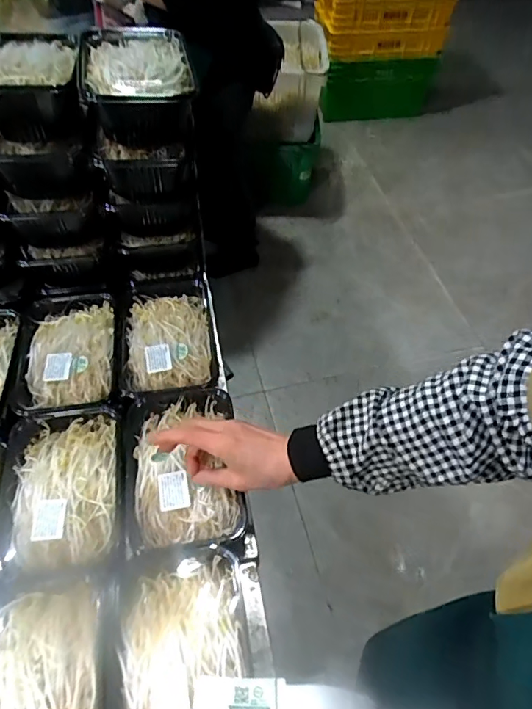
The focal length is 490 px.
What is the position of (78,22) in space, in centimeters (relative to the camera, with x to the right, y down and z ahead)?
(-46.0, -81.5, 119.0)

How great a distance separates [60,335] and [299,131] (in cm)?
185.7

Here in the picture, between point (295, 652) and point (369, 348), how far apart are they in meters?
0.954

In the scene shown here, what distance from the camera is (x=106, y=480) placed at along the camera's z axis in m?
0.530

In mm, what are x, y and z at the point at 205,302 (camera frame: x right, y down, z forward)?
(-88, -75, 704)

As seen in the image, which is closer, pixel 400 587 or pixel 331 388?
pixel 400 587

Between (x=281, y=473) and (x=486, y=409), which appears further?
(x=281, y=473)

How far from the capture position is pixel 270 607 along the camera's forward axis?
4.132 ft

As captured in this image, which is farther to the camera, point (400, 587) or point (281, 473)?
point (400, 587)

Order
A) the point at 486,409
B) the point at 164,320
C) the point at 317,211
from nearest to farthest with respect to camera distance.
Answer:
the point at 486,409 < the point at 164,320 < the point at 317,211

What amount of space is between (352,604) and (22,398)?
1052 mm

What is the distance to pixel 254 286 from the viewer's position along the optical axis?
2107 mm

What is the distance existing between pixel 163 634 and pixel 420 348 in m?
1.405

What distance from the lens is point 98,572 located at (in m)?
0.478

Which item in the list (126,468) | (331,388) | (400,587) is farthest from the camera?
(331,388)

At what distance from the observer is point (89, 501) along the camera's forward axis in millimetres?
510

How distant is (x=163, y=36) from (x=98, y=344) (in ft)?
1.324

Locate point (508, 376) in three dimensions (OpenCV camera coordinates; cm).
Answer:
(17.6, 1.6, 35.3)

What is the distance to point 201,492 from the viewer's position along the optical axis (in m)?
0.518

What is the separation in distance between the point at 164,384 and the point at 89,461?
12.6 cm

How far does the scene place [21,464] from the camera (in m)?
0.539

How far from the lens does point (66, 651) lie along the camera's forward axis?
43.6 centimetres

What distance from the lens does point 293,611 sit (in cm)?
126.2
